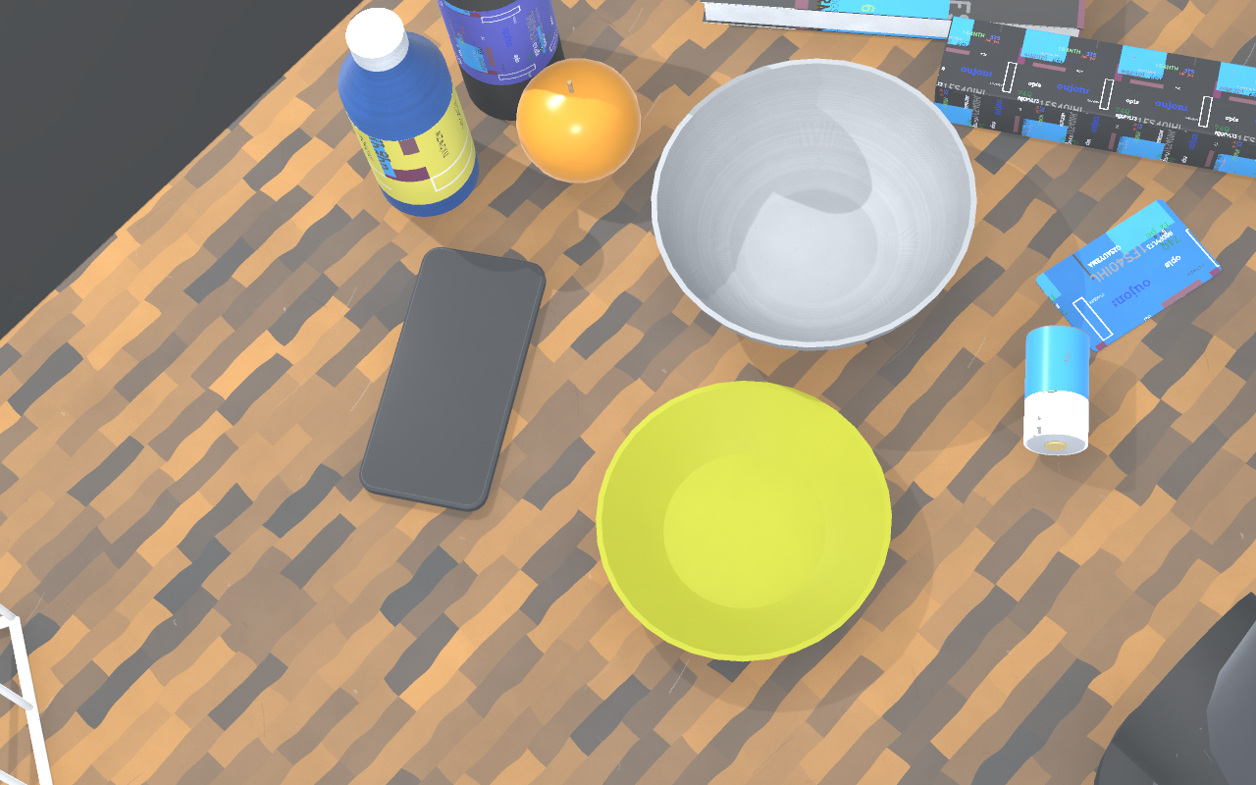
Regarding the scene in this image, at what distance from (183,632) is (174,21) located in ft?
1.996

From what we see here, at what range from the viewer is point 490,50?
111.7cm

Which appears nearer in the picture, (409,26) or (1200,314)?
(1200,314)

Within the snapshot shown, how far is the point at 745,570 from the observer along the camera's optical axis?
1067mm

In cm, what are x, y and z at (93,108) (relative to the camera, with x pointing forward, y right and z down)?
(152.3, -39.7, -21.1)

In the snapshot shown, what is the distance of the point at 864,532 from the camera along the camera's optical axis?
1.055 meters

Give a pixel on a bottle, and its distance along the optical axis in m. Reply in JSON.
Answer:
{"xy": [406, 116], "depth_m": 1.072}

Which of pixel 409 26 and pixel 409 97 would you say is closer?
pixel 409 97

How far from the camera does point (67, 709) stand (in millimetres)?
1078

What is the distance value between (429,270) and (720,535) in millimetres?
226

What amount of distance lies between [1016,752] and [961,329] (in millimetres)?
232

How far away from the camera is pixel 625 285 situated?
1.141m

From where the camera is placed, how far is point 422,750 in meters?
1.052

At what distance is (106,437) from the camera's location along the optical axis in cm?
113.6

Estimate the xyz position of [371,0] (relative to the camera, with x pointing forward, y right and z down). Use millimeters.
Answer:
(1229, -154, -235)

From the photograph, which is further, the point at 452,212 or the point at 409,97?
the point at 452,212

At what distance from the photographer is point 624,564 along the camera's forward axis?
1.059 m

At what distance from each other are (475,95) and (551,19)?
7.2 cm

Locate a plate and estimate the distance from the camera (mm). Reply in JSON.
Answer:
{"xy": [744, 521], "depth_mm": 1077}
